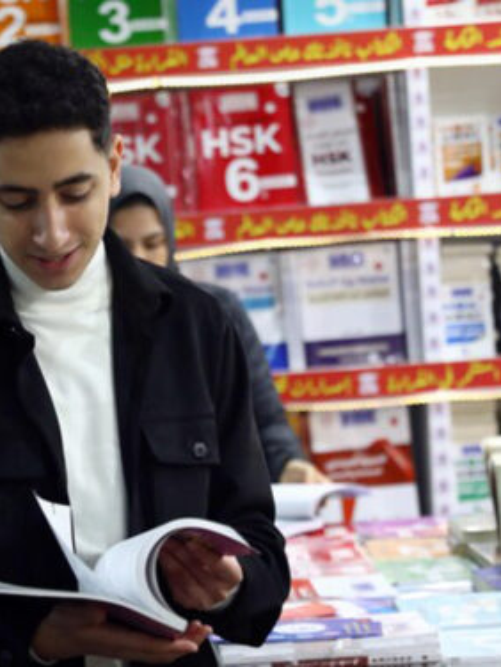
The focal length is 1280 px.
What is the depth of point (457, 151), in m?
4.39
